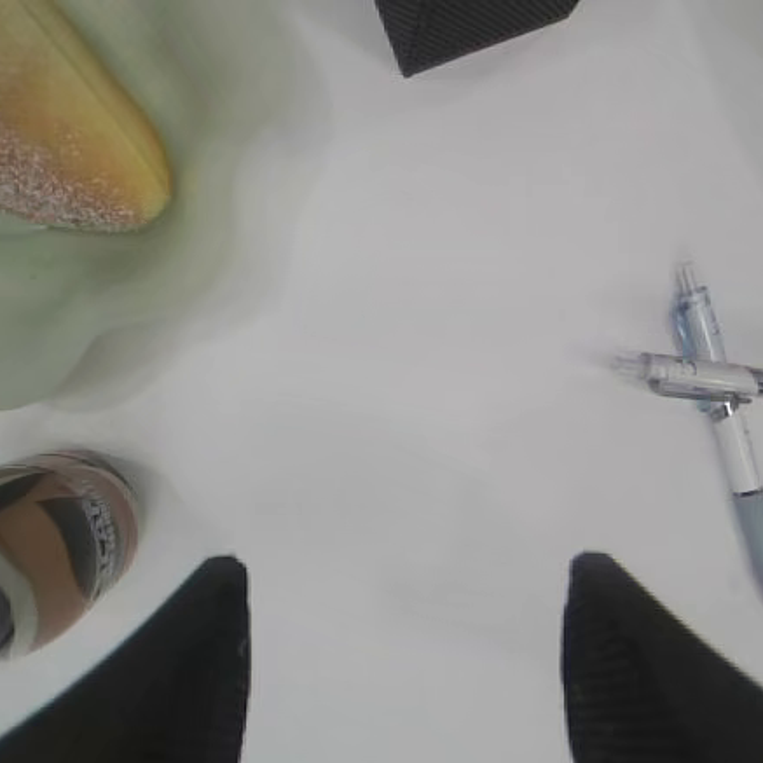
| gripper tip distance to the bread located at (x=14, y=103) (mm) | 223 |
